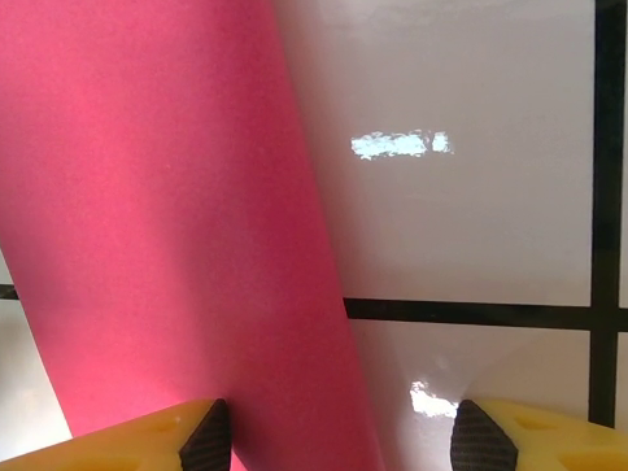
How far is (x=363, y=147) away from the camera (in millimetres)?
84

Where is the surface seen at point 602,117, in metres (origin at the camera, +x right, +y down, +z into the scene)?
(0.041, -0.017, 0.070)

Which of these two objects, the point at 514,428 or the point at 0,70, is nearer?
the point at 514,428

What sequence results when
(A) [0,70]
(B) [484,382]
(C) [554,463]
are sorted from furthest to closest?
(A) [0,70]
(B) [484,382]
(C) [554,463]

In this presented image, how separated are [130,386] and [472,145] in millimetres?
89

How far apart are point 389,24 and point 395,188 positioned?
26 millimetres

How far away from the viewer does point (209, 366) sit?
10.0 centimetres

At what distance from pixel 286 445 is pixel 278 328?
0.024 meters

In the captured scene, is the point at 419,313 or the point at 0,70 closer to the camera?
the point at 419,313

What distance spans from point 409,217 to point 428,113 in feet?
0.056

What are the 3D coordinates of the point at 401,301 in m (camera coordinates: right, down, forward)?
(0.015, 0.012, 0.089)

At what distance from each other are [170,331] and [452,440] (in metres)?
0.058

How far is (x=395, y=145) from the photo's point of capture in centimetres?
8.2

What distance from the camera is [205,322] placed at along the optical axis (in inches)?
3.81

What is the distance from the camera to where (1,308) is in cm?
13.2

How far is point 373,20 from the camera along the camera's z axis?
0.078 meters

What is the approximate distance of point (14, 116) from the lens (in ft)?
0.363

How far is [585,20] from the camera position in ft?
0.221

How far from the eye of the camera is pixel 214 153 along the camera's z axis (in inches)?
3.43

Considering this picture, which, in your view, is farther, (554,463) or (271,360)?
(271,360)

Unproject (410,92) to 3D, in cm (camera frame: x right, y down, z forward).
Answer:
(1.5, -2.2, 7.9)

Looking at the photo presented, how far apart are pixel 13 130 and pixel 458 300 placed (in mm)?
98

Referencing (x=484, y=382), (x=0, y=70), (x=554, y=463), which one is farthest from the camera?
(x=0, y=70)
